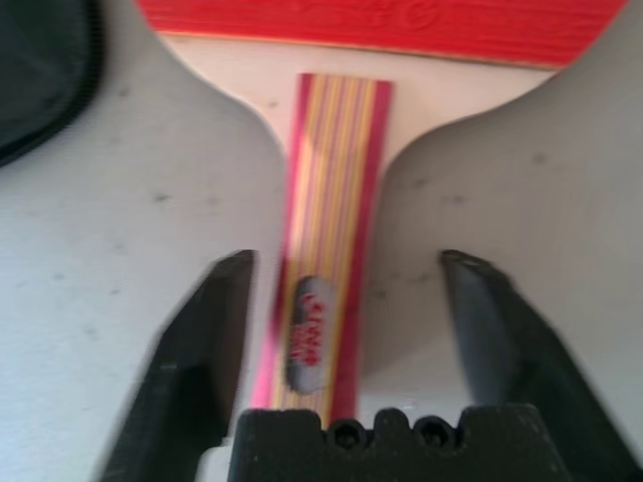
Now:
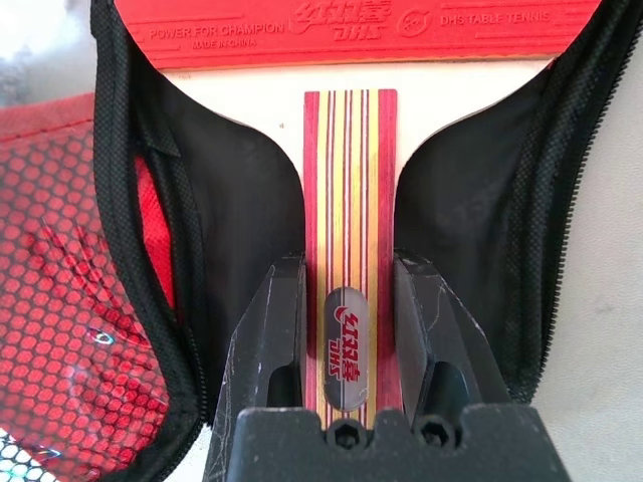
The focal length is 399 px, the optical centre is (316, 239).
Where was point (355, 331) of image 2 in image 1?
moved
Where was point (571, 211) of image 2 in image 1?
out of view
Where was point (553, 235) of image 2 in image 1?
out of view
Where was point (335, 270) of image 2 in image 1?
moved
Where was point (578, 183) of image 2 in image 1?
out of view
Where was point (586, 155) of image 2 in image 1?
out of view
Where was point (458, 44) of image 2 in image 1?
moved
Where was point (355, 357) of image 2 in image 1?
moved
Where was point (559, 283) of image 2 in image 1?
out of view
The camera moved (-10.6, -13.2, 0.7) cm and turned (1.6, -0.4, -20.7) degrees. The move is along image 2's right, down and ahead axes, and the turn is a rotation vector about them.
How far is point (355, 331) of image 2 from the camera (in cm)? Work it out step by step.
Match in image 1: it moved, so can't triangulate
Depth by eye ≈ 11.8 cm
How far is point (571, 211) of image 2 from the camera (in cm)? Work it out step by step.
Match in image 1: out of view, so can't triangulate
Depth by eye ≈ 13.0 cm
